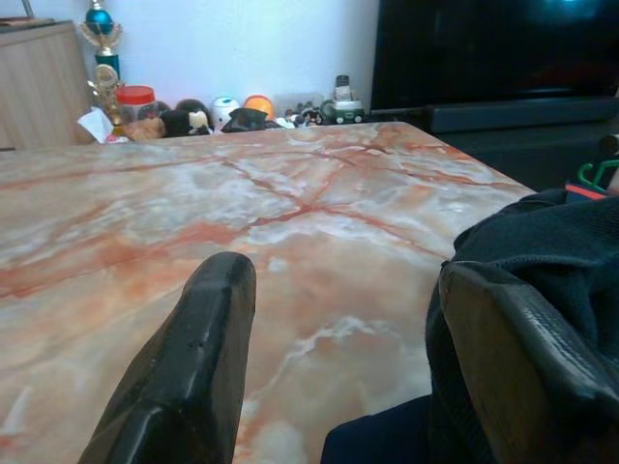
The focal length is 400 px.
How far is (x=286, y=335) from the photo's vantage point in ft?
0.926

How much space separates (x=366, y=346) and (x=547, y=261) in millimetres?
159

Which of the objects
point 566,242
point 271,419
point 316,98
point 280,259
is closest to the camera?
point 566,242

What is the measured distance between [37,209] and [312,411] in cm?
41.8

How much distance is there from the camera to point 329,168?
556 mm

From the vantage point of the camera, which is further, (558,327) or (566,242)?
(566,242)

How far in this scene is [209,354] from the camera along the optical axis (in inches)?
2.44

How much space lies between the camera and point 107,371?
25.7 centimetres

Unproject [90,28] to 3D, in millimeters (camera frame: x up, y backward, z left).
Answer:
(565, -1061, 605)

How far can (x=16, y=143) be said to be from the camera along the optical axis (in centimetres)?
68.0

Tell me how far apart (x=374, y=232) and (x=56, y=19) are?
3.694 ft

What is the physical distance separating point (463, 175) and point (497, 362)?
515mm

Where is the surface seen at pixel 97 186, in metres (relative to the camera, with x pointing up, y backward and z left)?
(0.064, -0.512, 0.282)

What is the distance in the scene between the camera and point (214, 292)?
0.248 ft

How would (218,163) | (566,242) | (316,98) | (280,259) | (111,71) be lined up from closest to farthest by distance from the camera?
(566,242), (280,259), (218,163), (111,71), (316,98)

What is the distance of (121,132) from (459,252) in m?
1.086

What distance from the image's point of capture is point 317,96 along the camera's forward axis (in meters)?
1.354

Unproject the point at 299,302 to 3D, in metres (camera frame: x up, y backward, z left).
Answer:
(-0.054, -0.314, 0.010)

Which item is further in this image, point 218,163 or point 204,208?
point 218,163

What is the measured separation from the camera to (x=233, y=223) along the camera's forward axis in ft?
1.380

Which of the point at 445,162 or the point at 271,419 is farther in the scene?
the point at 445,162

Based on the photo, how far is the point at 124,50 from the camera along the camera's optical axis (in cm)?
112.4

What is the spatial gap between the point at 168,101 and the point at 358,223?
1.029 m
